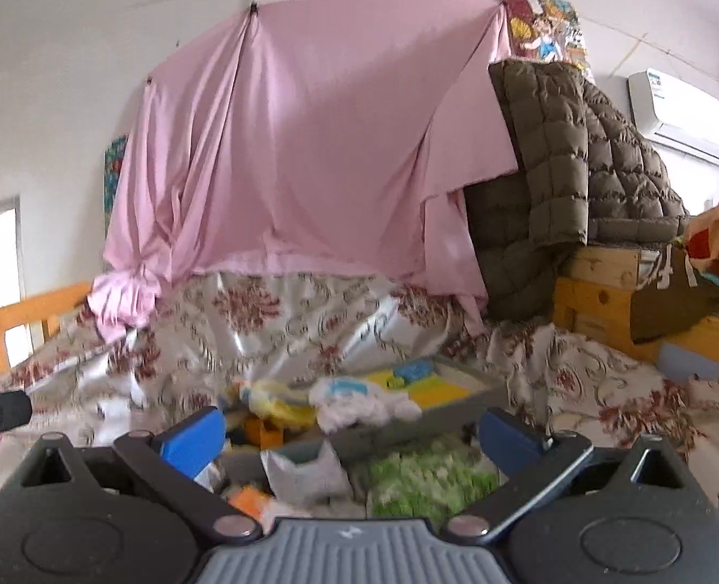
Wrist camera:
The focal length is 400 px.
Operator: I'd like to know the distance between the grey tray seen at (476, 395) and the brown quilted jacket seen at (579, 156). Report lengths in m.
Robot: Roughly 0.562 metres.
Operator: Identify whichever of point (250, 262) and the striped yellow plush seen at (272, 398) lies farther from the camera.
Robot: Point (250, 262), I'd say.
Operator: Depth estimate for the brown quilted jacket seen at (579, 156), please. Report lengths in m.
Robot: Maybe 0.694 metres.
